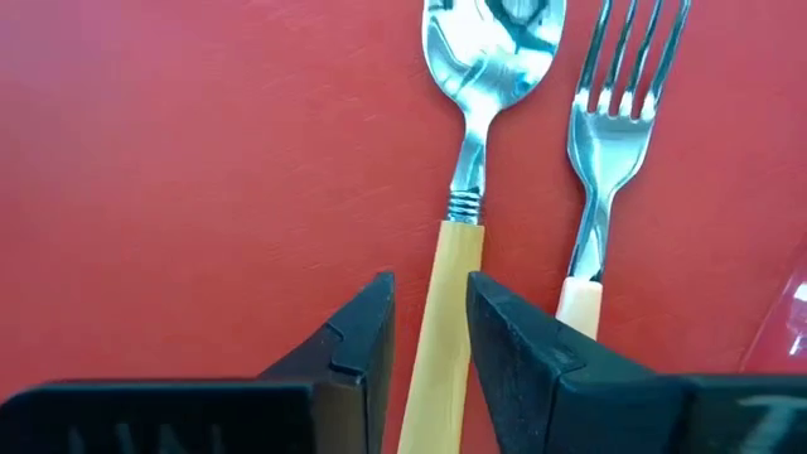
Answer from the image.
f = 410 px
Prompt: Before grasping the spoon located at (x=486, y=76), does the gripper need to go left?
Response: no

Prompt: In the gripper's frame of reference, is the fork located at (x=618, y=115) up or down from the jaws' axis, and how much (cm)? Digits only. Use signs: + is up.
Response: 4.4

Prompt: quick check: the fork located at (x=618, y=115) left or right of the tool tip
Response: right

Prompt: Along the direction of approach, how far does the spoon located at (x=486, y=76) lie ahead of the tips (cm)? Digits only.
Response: 4.3

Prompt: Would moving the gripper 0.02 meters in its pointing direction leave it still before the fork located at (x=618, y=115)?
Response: yes

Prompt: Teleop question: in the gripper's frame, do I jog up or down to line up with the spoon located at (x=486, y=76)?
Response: up

